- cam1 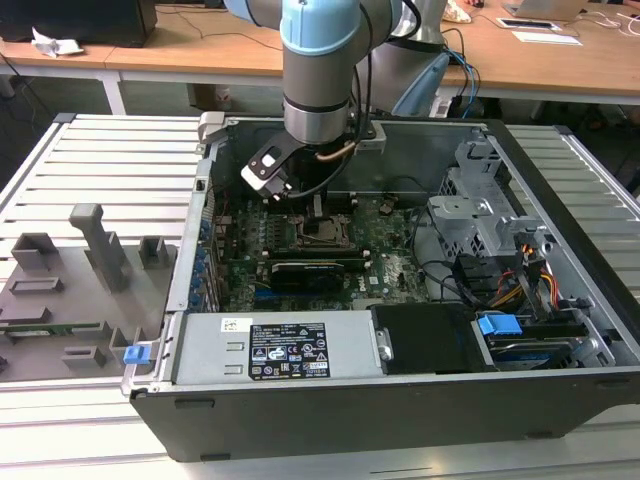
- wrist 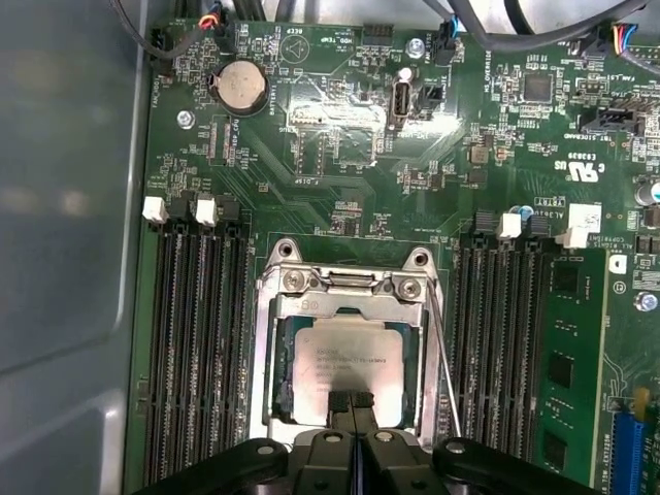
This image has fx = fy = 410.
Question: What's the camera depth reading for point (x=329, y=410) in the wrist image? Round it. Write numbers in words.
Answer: fourteen centimetres

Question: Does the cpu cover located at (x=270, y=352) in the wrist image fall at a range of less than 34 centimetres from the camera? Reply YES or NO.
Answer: YES

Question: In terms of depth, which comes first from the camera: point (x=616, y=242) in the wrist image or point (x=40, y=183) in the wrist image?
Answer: point (x=40, y=183) in the wrist image

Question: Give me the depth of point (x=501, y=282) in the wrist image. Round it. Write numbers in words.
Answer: sixteen centimetres

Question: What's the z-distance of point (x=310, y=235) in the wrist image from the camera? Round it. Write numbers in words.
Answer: seventeen centimetres

